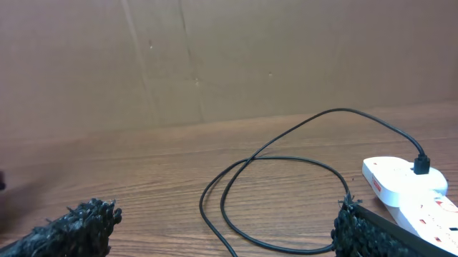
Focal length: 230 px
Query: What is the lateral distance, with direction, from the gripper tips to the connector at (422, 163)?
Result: Right: 22.4 centimetres
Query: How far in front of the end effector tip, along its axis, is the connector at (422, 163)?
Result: 15.3 centimetres
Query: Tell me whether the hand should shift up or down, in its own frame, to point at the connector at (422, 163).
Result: Down
